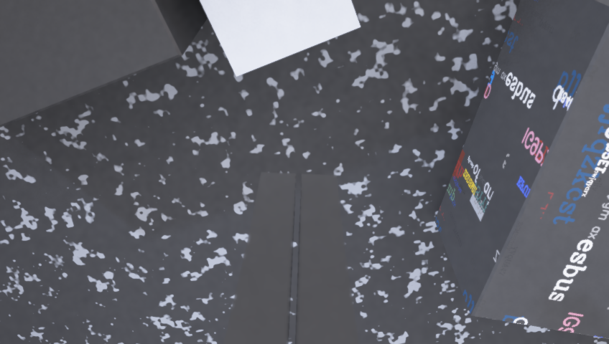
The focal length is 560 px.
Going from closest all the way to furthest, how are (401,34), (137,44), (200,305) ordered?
(137,44)
(401,34)
(200,305)

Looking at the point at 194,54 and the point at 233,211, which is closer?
the point at 194,54

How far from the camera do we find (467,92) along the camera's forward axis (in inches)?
8.78

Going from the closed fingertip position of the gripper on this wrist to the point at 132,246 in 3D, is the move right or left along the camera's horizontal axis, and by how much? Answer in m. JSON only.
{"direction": "left", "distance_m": 0.079}

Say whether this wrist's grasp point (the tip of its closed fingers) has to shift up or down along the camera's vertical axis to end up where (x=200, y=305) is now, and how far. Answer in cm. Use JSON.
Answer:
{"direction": "down", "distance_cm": 6.2}

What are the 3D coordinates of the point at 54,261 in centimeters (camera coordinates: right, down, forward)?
(-11.7, 4.2, 26.2)

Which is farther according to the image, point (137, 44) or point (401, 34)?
point (401, 34)

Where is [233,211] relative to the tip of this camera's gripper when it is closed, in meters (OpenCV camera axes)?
(-0.031, 0.013, 0.155)

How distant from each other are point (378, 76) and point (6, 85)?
130 mm

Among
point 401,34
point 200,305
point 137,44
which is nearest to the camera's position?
point 137,44

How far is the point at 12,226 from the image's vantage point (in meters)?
0.25

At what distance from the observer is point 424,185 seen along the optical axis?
9.58 inches

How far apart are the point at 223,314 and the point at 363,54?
0.481ft

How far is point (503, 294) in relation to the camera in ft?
0.63

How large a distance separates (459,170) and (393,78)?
1.91 inches

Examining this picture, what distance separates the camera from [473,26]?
21.1cm

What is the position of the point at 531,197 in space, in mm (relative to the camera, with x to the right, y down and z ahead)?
(70, 8, 173)

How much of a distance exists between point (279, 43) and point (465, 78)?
0.09 meters

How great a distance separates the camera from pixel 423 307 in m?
0.28

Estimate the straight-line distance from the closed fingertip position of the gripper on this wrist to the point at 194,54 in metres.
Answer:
0.14

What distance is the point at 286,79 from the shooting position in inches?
8.68

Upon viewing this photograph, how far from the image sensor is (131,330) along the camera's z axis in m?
0.28

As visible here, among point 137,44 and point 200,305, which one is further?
point 200,305

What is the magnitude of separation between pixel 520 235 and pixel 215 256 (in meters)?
0.14

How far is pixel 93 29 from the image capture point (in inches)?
6.13

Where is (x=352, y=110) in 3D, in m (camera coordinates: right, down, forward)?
(0.019, -0.025, 0.227)

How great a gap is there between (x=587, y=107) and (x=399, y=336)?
166mm
